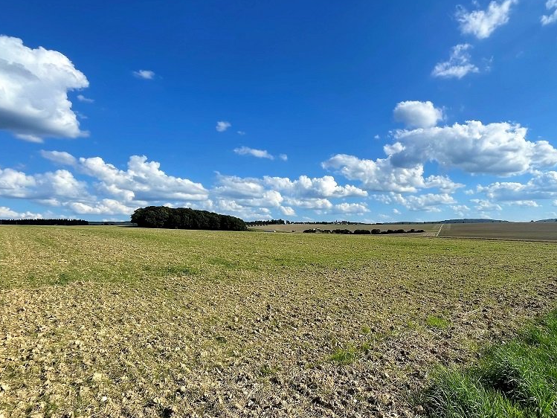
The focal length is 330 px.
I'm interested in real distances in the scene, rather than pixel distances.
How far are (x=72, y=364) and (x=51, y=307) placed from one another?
6.16 metres

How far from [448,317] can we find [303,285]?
7.97 meters

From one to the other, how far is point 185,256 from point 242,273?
9.77 meters

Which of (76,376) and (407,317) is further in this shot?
(407,317)

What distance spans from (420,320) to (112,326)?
10.1 m

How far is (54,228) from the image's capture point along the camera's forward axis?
76.1 m

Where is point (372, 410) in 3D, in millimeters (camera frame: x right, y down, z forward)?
(1709, 3608, 5737)

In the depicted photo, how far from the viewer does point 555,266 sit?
2194cm

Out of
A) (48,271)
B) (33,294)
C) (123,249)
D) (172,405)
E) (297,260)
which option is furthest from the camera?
(123,249)

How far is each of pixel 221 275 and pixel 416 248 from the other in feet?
97.9

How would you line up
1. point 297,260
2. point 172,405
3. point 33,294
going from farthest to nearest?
point 297,260, point 33,294, point 172,405

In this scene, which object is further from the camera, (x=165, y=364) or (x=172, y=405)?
(x=165, y=364)

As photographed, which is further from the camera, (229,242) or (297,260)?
(229,242)

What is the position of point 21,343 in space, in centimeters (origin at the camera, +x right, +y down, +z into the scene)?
(-676, 365, 1018)

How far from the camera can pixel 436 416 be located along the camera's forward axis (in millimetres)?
5187

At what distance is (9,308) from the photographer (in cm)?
1357

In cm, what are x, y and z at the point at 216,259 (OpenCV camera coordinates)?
(-466, 418, 2803)

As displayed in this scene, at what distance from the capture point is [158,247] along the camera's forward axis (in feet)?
122

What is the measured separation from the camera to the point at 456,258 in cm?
3006

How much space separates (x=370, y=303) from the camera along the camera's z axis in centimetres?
1373

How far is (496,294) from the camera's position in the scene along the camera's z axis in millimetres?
14097

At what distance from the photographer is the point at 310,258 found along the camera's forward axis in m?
30.1

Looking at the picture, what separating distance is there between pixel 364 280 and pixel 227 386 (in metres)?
13.8
